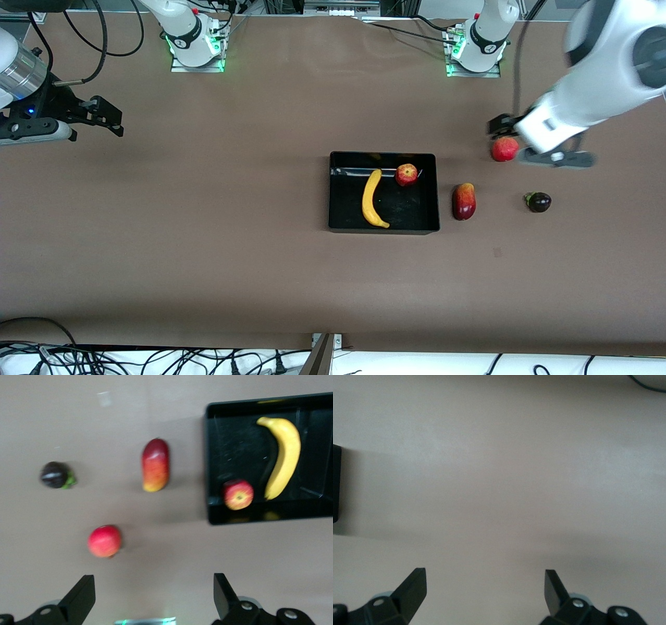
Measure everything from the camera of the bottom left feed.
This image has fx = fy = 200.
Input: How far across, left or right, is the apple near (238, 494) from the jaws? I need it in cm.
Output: 16.6 cm right or so.
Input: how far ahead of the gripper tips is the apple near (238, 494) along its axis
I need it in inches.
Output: 11.4 in forward.
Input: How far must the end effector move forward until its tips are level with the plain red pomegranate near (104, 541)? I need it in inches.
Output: Close to 12.7 in.
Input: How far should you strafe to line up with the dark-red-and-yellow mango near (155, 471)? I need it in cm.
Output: My estimate is 1.8 cm left.
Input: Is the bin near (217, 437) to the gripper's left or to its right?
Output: Should be right.
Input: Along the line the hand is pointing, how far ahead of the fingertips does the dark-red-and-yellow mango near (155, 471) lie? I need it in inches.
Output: Roughly 11.3 in.
